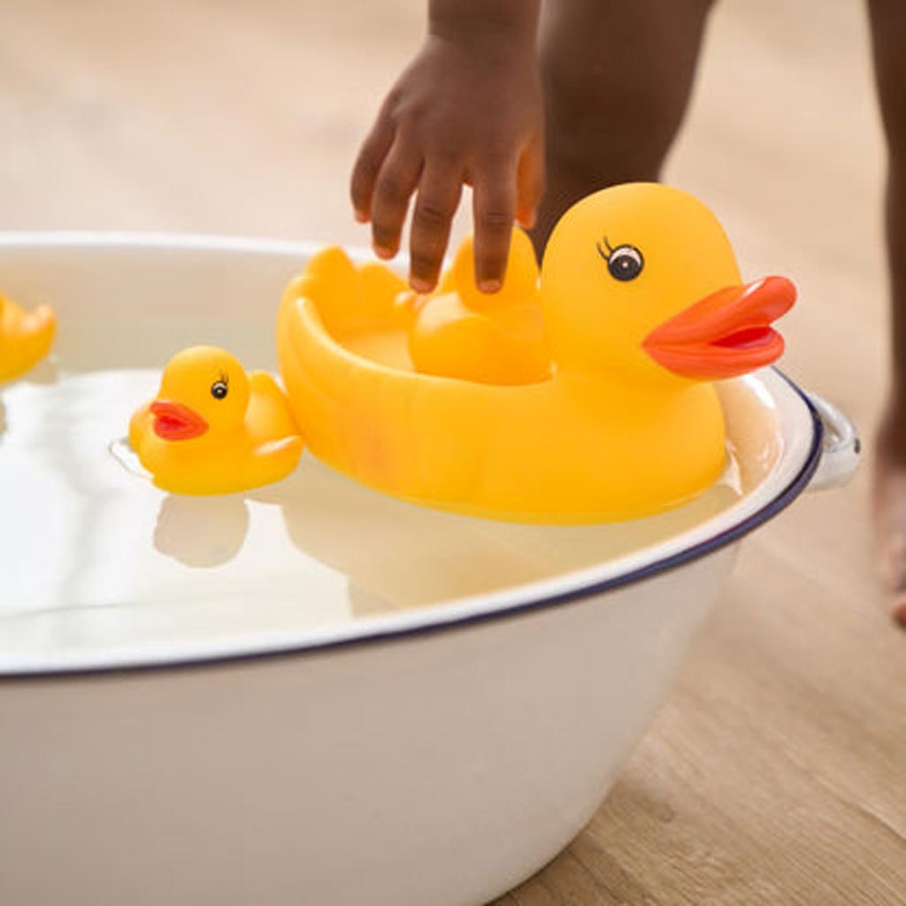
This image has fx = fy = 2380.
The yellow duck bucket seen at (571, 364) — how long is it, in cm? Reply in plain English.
Approximately 17.5 centimeters.

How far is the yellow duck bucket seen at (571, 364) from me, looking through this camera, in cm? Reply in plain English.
It's 85.1 centimeters away.

